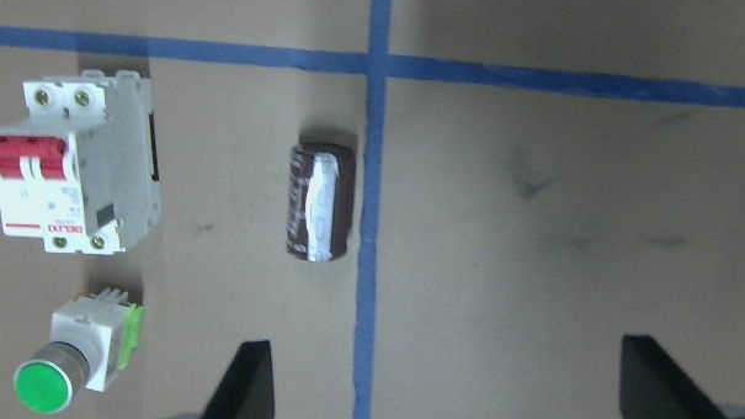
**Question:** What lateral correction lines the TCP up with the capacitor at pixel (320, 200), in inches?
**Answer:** Left: 1.9 in.

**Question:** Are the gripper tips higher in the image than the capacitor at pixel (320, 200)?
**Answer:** No.

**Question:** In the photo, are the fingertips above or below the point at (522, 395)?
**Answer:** Above.

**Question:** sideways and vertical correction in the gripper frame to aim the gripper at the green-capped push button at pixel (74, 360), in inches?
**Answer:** Left: 6.5 in, then down: 2.2 in.

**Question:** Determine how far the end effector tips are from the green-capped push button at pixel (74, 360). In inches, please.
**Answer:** 8.0 in.

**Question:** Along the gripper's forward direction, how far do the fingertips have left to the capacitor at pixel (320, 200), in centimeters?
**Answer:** 10.3 cm.

